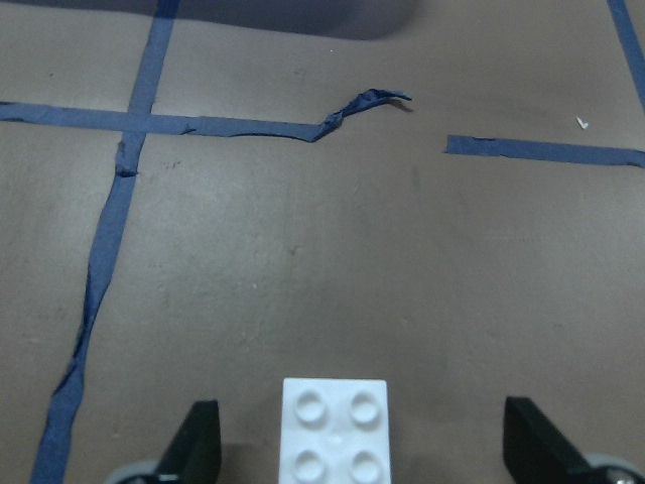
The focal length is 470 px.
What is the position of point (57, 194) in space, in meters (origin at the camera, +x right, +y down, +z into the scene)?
(-0.108, -0.018, 0.185)

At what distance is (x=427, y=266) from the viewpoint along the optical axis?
0.600 feet

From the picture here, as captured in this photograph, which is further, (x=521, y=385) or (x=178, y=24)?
(x=178, y=24)

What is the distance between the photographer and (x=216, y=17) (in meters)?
0.233

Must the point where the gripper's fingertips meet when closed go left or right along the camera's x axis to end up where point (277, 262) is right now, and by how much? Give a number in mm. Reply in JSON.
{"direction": "left", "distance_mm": 30}

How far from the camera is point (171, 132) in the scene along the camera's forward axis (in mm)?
201

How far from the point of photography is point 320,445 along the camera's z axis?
0.134 metres

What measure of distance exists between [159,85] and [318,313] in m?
0.128

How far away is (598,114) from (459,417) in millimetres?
161

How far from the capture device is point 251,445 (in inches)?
5.95

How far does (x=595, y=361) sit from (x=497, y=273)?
4.6cm

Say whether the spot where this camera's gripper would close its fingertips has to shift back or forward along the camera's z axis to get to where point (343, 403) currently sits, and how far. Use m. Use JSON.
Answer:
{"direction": "back", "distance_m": 0.020}

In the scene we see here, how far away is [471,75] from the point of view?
0.228 meters

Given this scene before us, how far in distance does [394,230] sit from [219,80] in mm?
108

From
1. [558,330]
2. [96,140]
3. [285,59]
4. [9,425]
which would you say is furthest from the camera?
[285,59]

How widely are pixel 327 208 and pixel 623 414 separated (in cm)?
13.1

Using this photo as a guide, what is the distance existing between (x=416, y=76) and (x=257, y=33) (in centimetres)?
8.1

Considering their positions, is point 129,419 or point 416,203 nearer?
point 129,419

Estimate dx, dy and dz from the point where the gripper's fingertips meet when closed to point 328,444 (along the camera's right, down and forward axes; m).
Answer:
(-0.011, -0.001, -0.025)

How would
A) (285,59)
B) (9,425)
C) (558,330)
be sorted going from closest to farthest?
(9,425) < (558,330) < (285,59)

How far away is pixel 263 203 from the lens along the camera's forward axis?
0.190 meters

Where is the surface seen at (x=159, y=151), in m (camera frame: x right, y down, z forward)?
(-0.071, -0.037, 0.197)

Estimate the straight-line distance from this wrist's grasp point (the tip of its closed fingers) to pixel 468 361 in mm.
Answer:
43

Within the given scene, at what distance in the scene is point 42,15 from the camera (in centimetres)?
22.5

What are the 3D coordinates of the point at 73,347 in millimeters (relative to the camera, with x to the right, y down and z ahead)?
(-88, 37, 160)

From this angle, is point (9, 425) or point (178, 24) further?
point (178, 24)

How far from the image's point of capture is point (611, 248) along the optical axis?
0.192 meters
